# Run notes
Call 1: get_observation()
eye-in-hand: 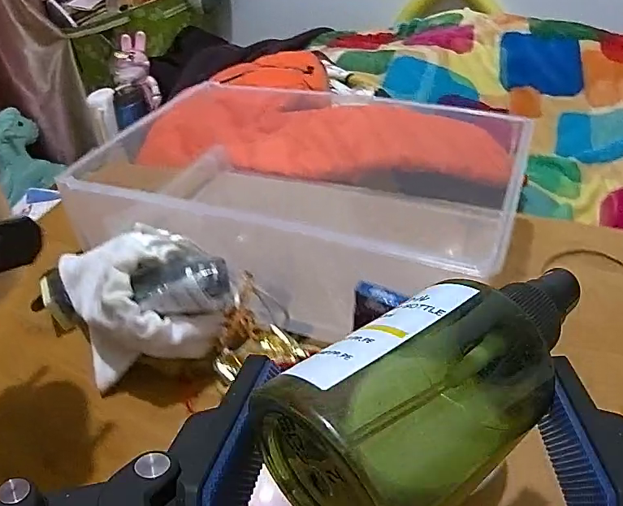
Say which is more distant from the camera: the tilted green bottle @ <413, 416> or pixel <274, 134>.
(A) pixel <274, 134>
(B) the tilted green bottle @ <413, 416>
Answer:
A
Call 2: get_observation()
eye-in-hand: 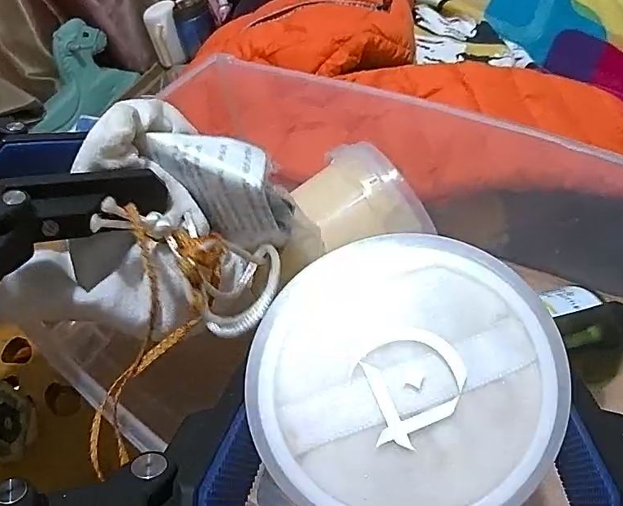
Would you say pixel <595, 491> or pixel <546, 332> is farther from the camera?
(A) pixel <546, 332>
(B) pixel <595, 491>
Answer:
A
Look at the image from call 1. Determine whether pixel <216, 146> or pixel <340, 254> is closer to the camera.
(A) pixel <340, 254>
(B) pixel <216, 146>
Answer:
A
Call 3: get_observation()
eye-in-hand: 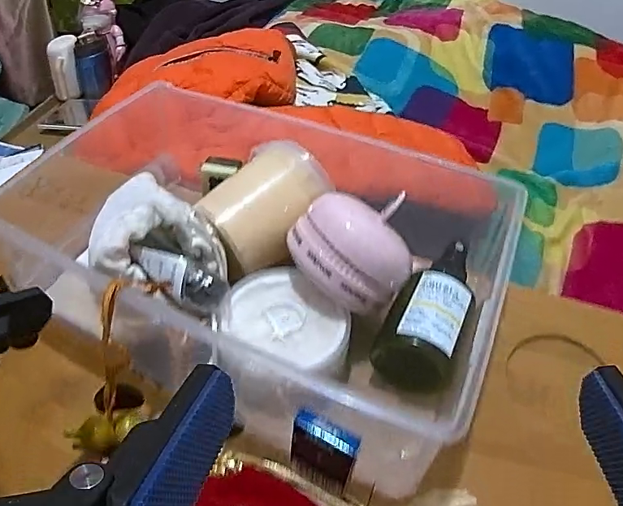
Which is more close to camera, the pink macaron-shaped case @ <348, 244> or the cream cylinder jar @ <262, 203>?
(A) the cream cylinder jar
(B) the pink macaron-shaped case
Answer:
B
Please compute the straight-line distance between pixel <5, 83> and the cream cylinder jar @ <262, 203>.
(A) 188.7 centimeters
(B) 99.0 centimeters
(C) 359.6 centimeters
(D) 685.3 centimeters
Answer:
A
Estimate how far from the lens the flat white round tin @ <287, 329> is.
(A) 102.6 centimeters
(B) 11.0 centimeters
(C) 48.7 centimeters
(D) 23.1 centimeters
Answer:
D
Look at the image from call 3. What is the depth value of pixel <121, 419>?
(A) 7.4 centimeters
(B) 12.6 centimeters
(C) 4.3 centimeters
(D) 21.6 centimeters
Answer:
D
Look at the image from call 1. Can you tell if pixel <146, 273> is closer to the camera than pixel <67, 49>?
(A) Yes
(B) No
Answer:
A
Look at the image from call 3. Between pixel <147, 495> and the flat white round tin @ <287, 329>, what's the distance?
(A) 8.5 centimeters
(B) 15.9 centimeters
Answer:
B
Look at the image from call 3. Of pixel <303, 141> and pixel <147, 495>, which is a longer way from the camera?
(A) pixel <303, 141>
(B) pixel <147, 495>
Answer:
A
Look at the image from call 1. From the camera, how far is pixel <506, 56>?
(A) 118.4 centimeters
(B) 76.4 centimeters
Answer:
B
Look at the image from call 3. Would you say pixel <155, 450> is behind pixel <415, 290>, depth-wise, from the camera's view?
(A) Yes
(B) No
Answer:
B
